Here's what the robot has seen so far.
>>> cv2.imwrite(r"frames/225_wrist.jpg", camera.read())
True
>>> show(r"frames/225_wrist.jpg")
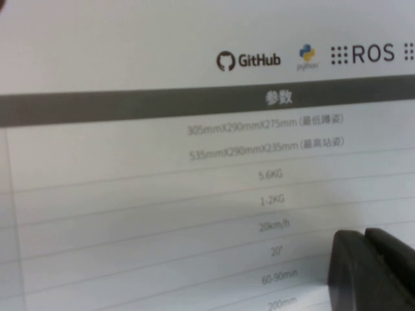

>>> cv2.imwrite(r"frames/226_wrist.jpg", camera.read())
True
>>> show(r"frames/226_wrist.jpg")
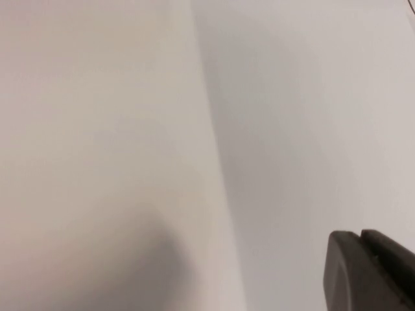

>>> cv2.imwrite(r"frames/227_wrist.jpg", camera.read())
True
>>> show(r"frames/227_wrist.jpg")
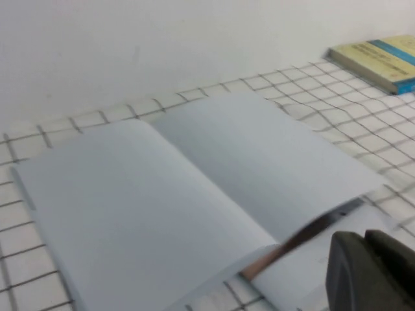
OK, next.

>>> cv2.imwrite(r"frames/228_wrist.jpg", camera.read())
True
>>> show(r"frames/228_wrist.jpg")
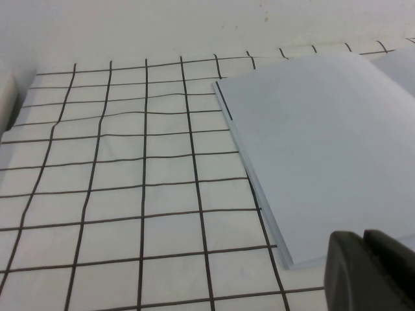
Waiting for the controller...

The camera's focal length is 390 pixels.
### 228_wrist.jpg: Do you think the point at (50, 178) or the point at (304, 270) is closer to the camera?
The point at (304, 270).

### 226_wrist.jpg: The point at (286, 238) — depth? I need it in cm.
25.4 centimetres.

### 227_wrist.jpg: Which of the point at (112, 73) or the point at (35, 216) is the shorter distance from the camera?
The point at (35, 216).

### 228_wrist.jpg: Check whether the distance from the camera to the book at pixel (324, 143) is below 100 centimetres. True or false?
True.

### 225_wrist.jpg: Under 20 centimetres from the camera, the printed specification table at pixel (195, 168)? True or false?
True.

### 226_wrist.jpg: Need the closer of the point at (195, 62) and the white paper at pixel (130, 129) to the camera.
The white paper at pixel (130, 129).

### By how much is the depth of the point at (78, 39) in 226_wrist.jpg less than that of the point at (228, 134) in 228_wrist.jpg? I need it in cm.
12.8 centimetres.

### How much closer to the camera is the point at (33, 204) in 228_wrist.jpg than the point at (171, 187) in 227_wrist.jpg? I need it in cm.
15.1 centimetres.

